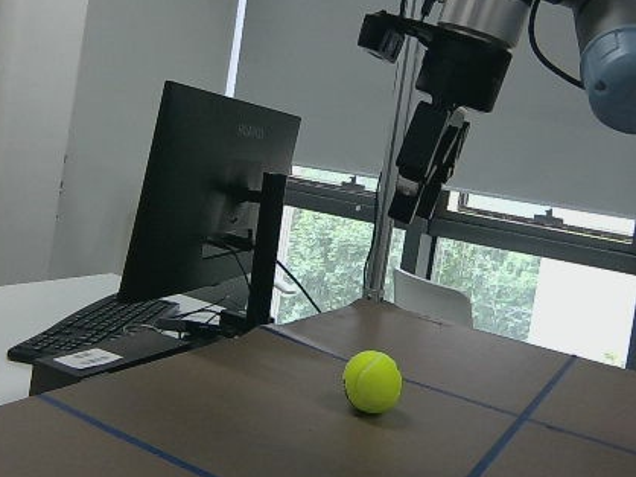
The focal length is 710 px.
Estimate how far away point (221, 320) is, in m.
1.36
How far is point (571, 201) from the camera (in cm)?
232.8
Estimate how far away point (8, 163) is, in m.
2.21
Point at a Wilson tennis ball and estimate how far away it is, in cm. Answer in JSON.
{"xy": [373, 380], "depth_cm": 78.2}
